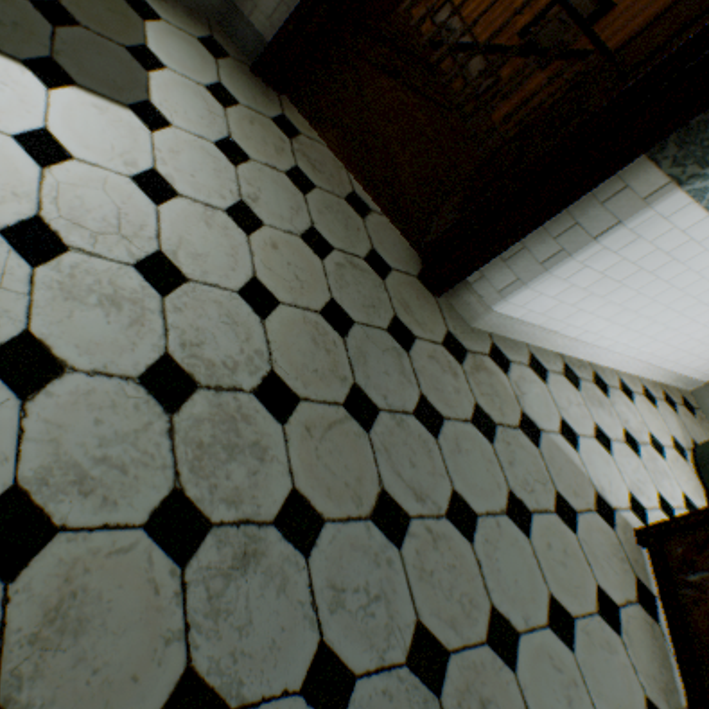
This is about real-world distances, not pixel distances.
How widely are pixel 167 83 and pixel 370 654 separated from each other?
236 cm

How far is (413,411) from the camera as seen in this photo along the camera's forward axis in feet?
8.26

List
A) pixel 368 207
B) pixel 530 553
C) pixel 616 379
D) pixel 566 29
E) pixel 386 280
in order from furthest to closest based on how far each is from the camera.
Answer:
pixel 566 29
pixel 616 379
pixel 368 207
pixel 386 280
pixel 530 553

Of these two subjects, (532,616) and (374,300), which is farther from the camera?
(374,300)

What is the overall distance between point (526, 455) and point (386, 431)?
0.99m

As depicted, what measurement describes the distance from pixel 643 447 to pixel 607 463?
0.68 metres

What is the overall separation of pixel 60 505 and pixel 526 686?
1.70 m

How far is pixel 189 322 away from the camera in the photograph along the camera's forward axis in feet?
6.18

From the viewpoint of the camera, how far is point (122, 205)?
6.26ft

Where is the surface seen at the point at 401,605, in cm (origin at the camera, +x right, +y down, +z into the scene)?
(13, 77, 197)

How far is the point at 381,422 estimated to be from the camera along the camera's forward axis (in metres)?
2.33

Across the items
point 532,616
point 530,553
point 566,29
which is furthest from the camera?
point 566,29

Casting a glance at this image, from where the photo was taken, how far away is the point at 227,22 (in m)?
2.99

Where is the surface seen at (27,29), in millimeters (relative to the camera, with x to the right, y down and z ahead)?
(-1269, -1257, 1971)

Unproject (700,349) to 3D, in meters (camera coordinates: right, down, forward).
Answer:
(2.59, -0.08, 4.63)

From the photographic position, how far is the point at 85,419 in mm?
1490

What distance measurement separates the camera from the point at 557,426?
338cm

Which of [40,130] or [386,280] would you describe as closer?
[40,130]

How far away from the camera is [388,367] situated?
2.55 meters

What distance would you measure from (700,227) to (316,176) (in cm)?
192

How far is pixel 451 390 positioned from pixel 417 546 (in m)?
0.86

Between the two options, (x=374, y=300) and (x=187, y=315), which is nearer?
(x=187, y=315)

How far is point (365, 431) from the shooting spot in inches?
88.2
